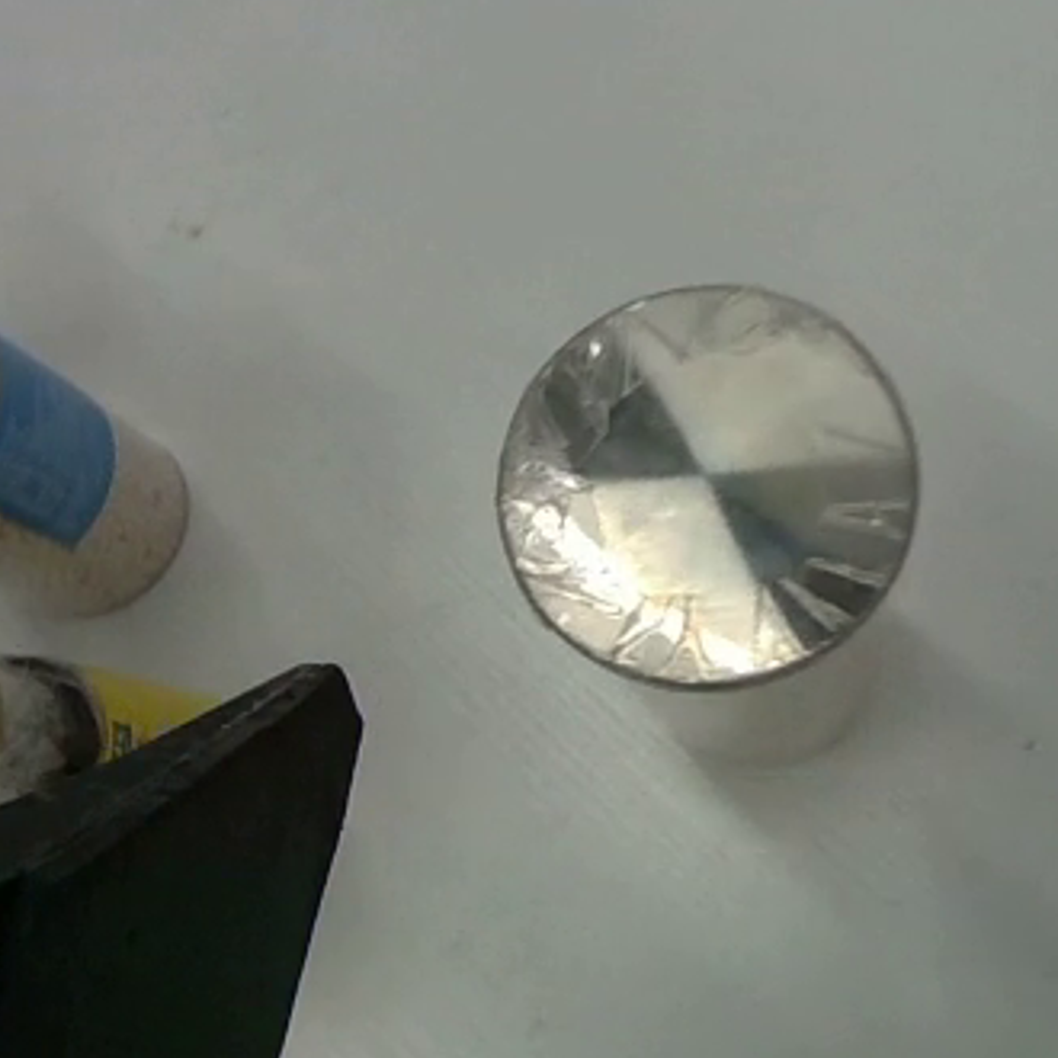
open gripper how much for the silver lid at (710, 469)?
approximately 6.7 cm

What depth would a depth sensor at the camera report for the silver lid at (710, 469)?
approximately 20.3 cm

